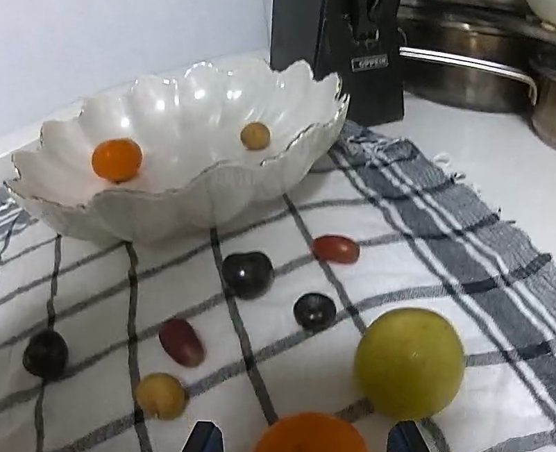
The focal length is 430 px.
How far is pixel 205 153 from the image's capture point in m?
0.397

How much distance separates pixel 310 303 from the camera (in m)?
0.218

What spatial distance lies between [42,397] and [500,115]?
0.520 m

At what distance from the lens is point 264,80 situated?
424mm

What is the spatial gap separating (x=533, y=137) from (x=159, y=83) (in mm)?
407

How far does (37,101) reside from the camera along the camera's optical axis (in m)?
0.439

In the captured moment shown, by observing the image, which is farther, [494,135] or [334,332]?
[494,135]

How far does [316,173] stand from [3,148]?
37.3 centimetres

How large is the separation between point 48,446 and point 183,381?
8.2cm

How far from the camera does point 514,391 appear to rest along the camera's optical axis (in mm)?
170

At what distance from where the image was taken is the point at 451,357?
153mm

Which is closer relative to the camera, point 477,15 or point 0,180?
point 477,15

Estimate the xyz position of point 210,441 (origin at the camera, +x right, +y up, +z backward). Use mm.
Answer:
(-18, -55, -101)

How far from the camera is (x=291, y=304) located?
0.235 m

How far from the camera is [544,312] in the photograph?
0.206 metres

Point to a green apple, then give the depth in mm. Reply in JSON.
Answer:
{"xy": [408, 363], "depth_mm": 153}

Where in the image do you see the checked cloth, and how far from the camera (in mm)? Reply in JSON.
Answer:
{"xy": [473, 283], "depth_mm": 231}

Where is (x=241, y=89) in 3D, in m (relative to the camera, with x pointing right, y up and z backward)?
(-0.038, 0.144, -0.435)
